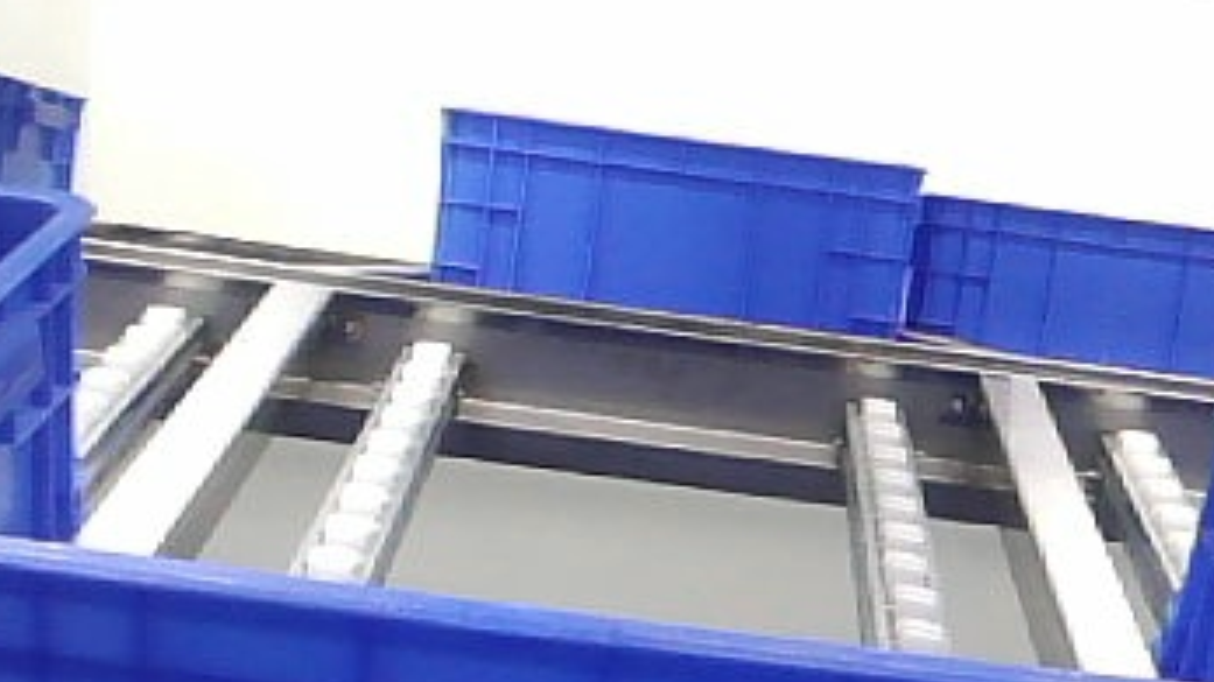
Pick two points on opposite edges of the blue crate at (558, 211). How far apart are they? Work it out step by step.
Physical size ~ 41.7 cm
Edge pixels: (443, 194), (907, 255)
Size in the image = sqrt((907 - 443)**2 + (255 - 194)**2) = 468 px
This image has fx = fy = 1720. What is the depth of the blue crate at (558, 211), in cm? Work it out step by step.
Depth = focal length * physical size / size in the image = 1720 * 41.7 / 468 = 153.3 cm
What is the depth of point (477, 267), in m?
1.537
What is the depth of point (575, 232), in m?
1.529
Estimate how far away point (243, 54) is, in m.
2.167
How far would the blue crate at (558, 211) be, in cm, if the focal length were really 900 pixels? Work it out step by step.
Depth = focal length * physical size / size in the image = 900 * 41.7 / 468 = 80.2 cm
